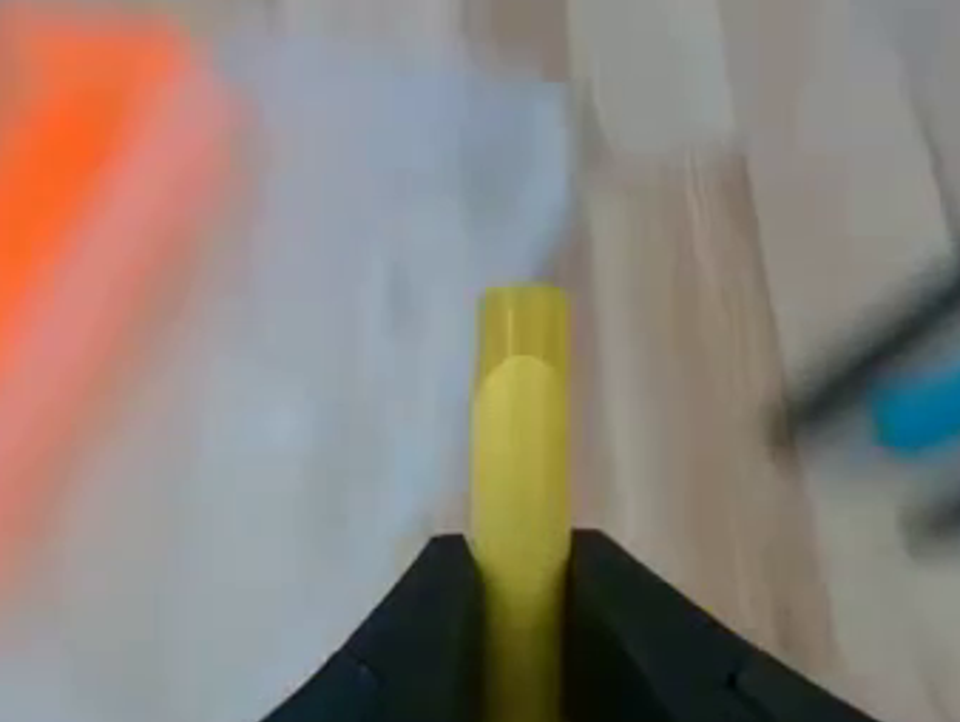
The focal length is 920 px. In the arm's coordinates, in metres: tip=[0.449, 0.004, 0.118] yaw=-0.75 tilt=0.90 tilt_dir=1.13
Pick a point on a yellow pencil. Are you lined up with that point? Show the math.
Yellow pencil: pixel (521, 541)
Where the gripper would land if lowered straight down: (531, 583)
Gap right in the picture ≈ 0.004 m
Gap up in the picture ≈ -0.001 m
Picture right, in the arm's axes = (cos(yaw), sin(yaw)) = (cos(-0.75), sin(-0.75)) = (0.732, -0.682)
Picture up, in the arm's axes = (-sin(yaw), cos(yaw)) = (0.682, 0.732)
Move = gap right × picture right + gap up × picture up = 0.004 × (0.732, -0.682) + (-0.001) × (0.682, 0.732) = (0.002, -0.003) m
New position = tip + move = (0.449, 0.004) + (0.002, -0.003) = (0.451, 0.001) m
Length of the move = √(0.002² + (-0.003)²) = 0.004 m
Lined up (within 0.02 m)? 0.004 < 0.02, so yes
